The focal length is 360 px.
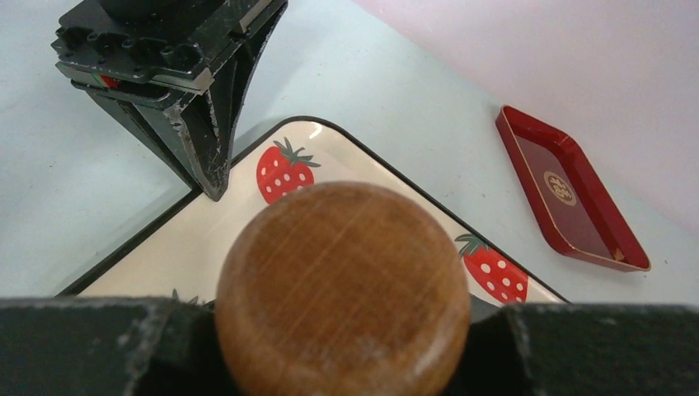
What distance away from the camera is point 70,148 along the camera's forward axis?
20.7 cm

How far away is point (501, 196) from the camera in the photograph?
1.305 ft

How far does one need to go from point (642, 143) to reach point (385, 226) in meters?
0.655

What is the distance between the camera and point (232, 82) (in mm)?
197

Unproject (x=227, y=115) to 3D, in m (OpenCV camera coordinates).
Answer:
(-0.071, -0.047, 0.201)

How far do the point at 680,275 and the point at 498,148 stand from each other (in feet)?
1.070

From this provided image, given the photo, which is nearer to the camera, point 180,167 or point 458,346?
point 458,346

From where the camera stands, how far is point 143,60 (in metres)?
0.139

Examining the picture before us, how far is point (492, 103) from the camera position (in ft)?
1.769

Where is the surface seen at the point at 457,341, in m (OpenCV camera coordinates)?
(0.018, 0.025, 0.061)

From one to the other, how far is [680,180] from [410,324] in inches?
28.51

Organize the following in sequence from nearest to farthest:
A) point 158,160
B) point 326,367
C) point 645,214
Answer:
point 326,367 → point 158,160 → point 645,214

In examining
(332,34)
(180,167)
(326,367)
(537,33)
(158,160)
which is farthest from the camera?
(537,33)

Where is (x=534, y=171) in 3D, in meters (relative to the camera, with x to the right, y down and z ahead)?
(0.247, -0.038, 0.478)

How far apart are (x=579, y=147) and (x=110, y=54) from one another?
0.609 metres

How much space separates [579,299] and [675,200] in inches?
15.85

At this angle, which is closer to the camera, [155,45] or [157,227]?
[155,45]

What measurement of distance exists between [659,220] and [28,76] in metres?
0.810

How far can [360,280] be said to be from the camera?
0.211 ft

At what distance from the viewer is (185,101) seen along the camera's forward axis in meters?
0.152

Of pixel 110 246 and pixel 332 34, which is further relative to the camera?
pixel 332 34

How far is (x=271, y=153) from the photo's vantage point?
27.4 cm

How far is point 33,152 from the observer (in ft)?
0.644
